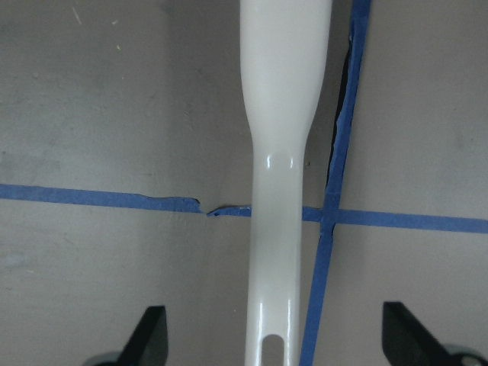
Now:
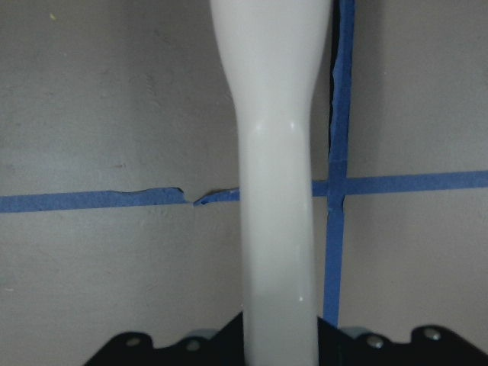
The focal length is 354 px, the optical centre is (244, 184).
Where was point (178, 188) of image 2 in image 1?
[196, 199]
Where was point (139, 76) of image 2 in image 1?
[180, 103]
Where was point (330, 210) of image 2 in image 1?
[322, 234]
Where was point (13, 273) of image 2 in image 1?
[37, 256]
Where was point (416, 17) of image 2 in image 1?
[407, 87]
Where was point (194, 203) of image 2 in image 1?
[207, 214]
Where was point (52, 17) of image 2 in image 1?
[118, 48]
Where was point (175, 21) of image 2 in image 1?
[216, 65]
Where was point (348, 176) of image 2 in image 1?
[340, 207]
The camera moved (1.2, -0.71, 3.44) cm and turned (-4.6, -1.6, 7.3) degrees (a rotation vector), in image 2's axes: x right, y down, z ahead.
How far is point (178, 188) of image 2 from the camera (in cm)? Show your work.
Same point in image 1: (196, 199)
Lens distortion: small
With the camera's turn undone = (196, 199) rotated by (4.6, 1.6, -7.3) degrees = (207, 176)
Shift in x = 207 - 178 = 29 px
Pixels from centre = 207 - 244 = -37 px
Depth = (focal length * move right - pixels from centre * move ahead) / shift = (354 * 1.2 - (-37) * 3.44) / 29 = (424.8 - (-127.28)) / 29 = 552.08 / 29 = 19.0 cm
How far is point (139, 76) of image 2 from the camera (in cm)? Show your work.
Same point in image 1: (180, 103)
Lens distortion: small
With the camera's turn undone = (180, 103) rotated by (4.6, 1.6, -7.3) degrees = (177, 81)
Shift in x = 177 - 139 = 38 px
Pixels from centre = 177 - 244 = -67 px
Depth = (focal length * move right - pixels from centre * move ahead) / shift = (354 * 1.2 - (-67) * 3.44) / 38 = (424.8 - (-230.48)) / 38 = 655.28 / 38 = 17.2 cm
